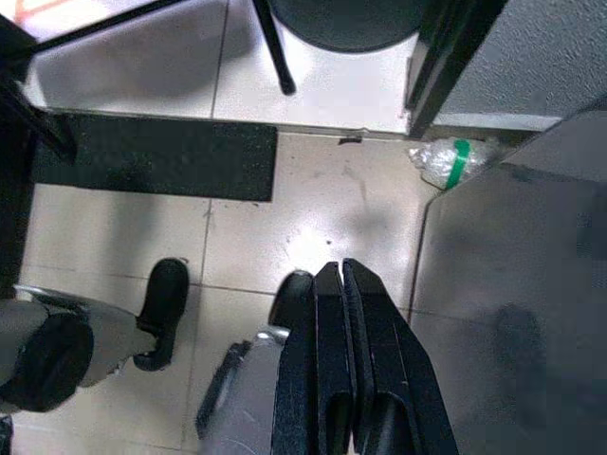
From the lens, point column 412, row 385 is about 0.069 meters away.
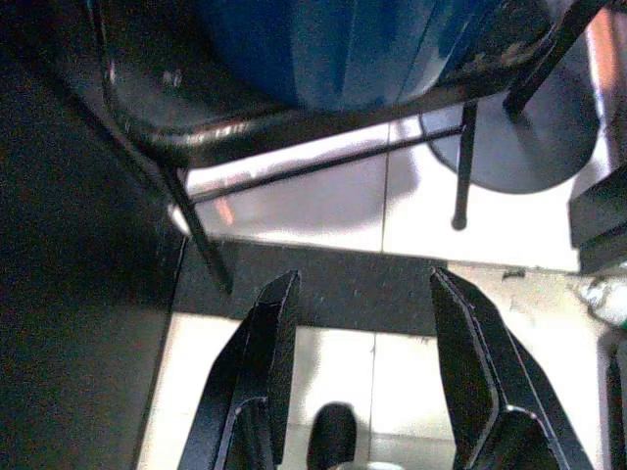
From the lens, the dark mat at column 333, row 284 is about 0.658 meters away.
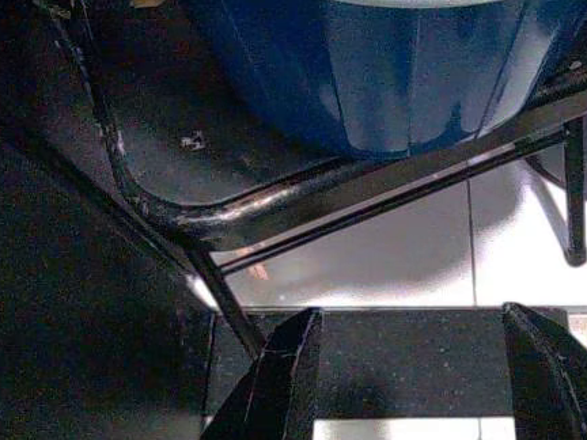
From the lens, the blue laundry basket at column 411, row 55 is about 0.255 meters away.
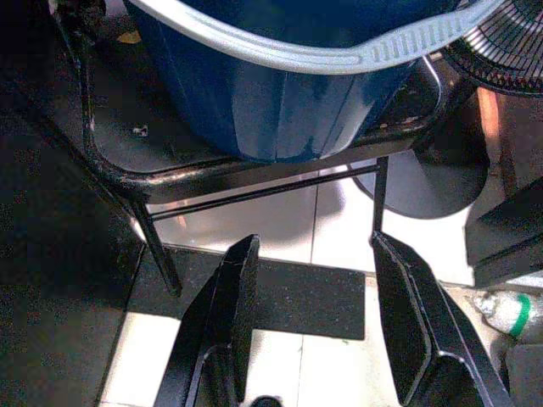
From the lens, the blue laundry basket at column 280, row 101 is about 0.255 meters away.
